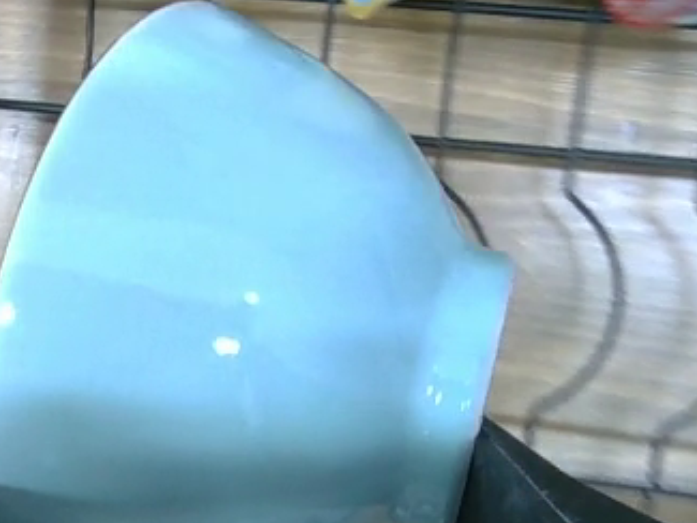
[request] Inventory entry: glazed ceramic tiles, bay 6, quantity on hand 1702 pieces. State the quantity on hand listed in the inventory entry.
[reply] The quantity on hand is 1702 pieces.
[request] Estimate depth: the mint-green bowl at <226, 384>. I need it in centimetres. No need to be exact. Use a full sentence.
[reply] The distance between the lens and the mint-green bowl at <226, 384> is 11 cm.
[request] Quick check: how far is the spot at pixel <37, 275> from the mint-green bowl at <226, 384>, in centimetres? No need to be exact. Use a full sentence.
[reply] The distance from the spot at pixel <37, 275> to the mint-green bowl at <226, 384> is 3 cm.
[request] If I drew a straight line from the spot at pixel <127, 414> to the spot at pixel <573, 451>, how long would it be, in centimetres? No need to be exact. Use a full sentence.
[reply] distance from the spot at pixel <127, 414> to the spot at pixel <573, 451> is roughly 19 cm
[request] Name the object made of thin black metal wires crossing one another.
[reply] A wire rack
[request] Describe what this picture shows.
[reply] A glossy pale blue bowl lies on its side on a black wire rack above a wood-grained surface, with bits of yellow and red objects at the top edge.
